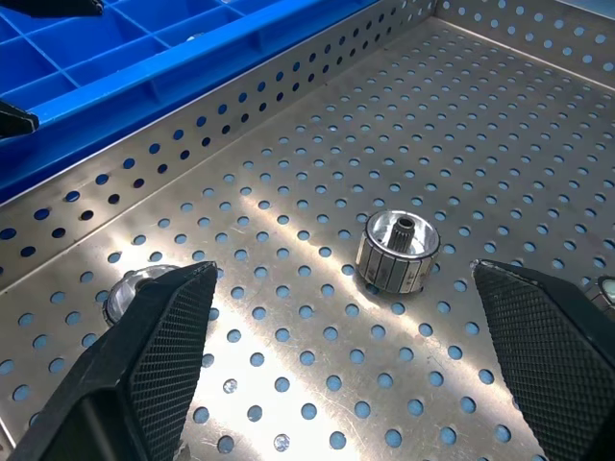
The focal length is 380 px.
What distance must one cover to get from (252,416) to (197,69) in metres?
0.209

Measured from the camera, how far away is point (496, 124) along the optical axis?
29.7 cm

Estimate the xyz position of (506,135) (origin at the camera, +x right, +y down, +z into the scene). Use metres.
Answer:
(0.158, -0.071, 0.289)

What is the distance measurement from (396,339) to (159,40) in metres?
0.262

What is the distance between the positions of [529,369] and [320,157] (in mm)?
211

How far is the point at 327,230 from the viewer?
0.232 metres

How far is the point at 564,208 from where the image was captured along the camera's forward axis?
246 millimetres

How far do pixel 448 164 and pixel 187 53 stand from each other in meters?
0.188

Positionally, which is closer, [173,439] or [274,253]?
[173,439]

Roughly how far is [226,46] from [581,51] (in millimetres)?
306

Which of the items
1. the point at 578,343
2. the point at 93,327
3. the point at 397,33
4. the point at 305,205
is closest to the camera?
the point at 578,343

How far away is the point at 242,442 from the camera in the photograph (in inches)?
6.34

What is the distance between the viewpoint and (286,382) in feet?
0.581

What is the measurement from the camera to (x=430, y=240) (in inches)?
7.56

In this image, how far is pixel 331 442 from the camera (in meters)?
0.162

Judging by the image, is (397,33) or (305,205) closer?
(305,205)

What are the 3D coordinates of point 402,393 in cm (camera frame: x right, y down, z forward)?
(4.7, 7.6, 17.4)

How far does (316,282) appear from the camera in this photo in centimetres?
21.0

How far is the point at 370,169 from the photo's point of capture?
265 millimetres

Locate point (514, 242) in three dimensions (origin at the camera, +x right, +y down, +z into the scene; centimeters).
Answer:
(13.0, 0.8, 22.9)

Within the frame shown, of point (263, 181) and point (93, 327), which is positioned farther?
point (263, 181)

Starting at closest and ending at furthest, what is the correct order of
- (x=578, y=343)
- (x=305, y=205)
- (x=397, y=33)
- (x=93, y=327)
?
1. (x=578, y=343)
2. (x=93, y=327)
3. (x=305, y=205)
4. (x=397, y=33)

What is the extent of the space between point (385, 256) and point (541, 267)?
10.6 centimetres
